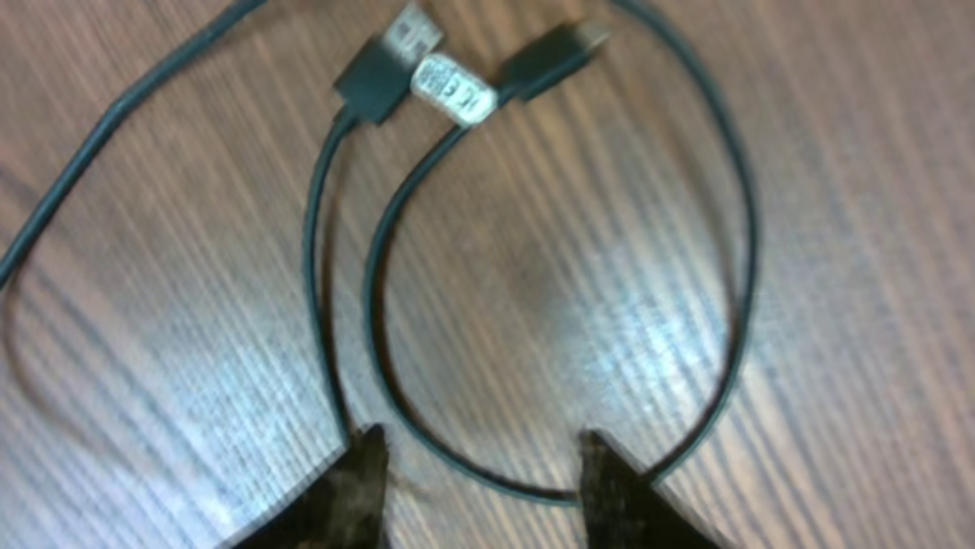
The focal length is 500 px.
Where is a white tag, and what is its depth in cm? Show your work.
Position in the image: (448, 84)
Opposite edges: (419, 66), (490, 115)
Size in pixels = sqrt((490 - 419)**2 + (115 - 66)**2) = 86 px
True size ~ 2.3 cm
Distance = focal length * true size / size in pixels = 500 * 2.3 / 86 = 13.4 cm
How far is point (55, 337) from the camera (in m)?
0.15
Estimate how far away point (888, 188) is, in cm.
13.8
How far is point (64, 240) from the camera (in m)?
0.14
